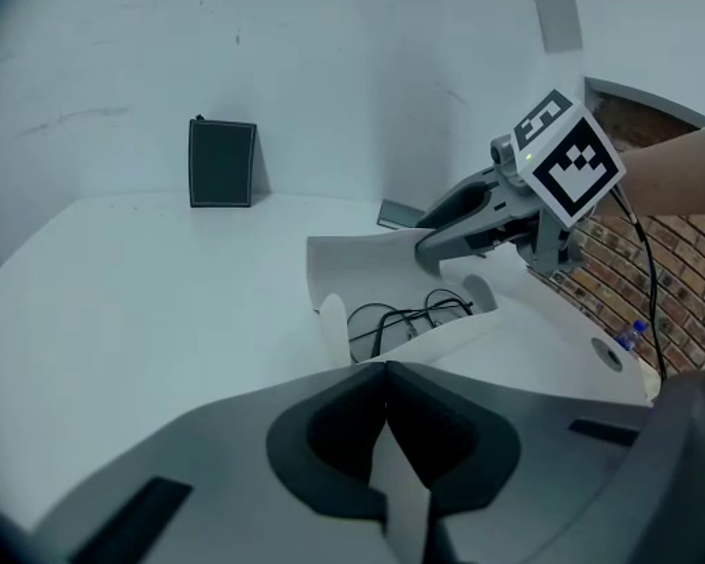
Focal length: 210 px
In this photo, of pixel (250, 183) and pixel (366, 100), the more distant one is pixel (366, 100).
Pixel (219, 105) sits 10 in from the camera.
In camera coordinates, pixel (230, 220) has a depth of 10 in.
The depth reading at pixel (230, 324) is 6 in.
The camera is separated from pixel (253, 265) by 8 in.
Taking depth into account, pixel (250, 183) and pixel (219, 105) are 6 in apart.
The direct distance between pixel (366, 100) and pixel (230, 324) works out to 17 in.
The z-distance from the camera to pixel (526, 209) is 5 in.
